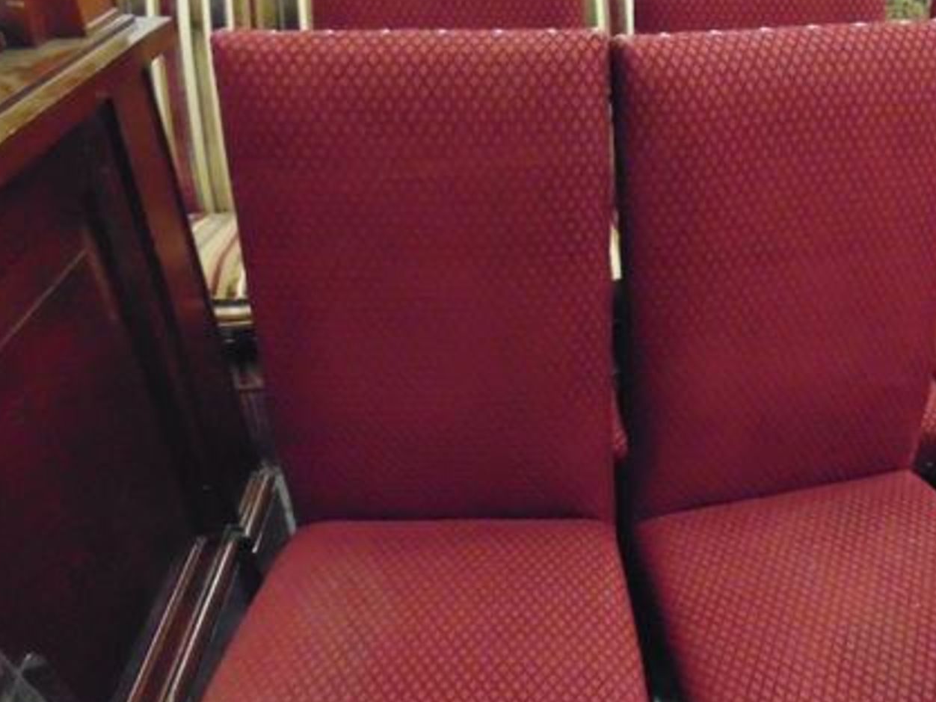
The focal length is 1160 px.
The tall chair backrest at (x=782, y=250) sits 129 centimetres from the camera.
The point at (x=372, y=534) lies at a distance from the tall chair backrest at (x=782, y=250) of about 58 centimetres.
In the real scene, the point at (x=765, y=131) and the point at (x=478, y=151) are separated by 31 centimetres, point to point.
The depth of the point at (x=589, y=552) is 135 centimetres.
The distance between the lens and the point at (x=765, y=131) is 123 centimetres.
